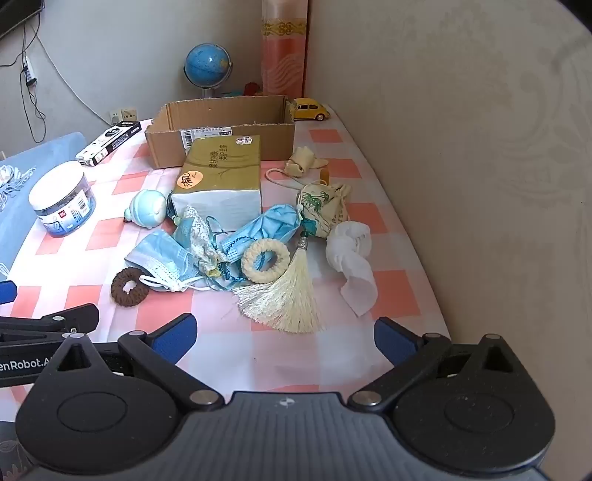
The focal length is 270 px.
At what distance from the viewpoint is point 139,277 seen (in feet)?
0.731

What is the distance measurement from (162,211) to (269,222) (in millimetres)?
136

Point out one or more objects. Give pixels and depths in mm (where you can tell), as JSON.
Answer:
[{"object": "yellow toy car", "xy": [310, 109], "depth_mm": 515}, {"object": "brown hair tie", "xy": [130, 286]}, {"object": "white-lidded plastic jar", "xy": [62, 204], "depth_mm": 277}, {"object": "gold tissue pack", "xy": [221, 173], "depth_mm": 286}, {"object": "printed pouch", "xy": [323, 207], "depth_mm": 294}, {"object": "open cardboard box", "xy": [221, 122]}]

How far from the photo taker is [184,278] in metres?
0.250

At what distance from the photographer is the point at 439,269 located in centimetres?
26.6

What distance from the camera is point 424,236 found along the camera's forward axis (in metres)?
0.295

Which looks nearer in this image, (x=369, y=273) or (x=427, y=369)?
(x=427, y=369)

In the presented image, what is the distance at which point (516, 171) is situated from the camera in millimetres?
150

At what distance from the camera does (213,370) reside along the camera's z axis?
210 millimetres

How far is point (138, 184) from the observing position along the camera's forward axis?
0.378 m

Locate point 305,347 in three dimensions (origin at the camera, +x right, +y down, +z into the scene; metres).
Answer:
(0.016, 0.080, 0.226)

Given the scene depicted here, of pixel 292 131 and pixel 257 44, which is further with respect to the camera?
pixel 257 44

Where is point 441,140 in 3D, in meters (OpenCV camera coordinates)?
(0.165, -0.121, 0.242)

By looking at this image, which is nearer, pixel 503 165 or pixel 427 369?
pixel 427 369

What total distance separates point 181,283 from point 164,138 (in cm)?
24.2

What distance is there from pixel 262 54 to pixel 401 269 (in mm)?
926

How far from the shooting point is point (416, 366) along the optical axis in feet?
0.216

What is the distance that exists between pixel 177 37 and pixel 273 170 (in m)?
1.162
